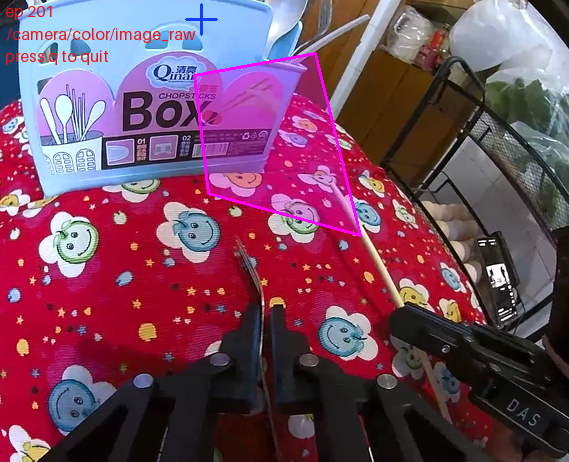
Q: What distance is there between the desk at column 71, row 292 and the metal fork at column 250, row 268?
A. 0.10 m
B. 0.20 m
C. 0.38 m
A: A.
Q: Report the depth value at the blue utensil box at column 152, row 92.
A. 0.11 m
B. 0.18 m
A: A.
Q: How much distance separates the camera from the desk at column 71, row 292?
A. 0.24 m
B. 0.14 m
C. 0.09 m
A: C.
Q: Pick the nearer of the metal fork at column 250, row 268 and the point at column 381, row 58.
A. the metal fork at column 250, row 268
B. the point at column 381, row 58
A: A.
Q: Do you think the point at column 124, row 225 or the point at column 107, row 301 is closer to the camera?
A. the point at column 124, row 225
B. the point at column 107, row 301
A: B.
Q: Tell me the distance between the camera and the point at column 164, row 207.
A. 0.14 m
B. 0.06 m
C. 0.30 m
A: A.
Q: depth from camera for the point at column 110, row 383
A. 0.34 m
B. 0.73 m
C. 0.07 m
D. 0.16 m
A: C.
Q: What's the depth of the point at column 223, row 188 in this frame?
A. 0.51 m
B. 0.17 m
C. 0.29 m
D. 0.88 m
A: B.
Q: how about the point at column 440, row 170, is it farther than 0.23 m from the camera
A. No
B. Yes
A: B.
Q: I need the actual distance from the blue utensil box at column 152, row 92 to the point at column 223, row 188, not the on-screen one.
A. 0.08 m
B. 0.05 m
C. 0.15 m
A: A.
